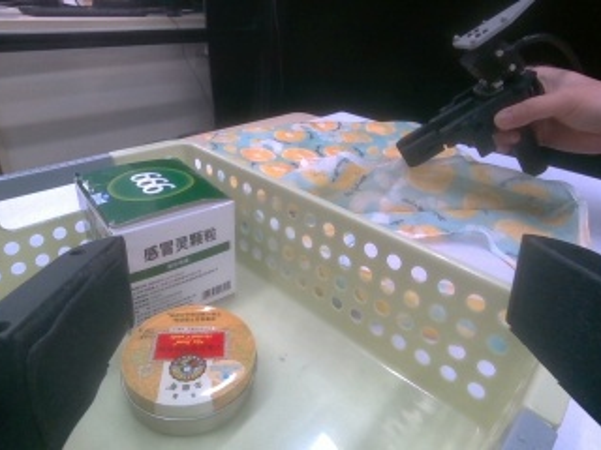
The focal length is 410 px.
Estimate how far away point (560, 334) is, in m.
0.078
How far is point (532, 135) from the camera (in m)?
0.401
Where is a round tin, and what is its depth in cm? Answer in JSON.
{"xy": [190, 355], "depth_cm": 21.2}
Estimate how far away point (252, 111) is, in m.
1.600
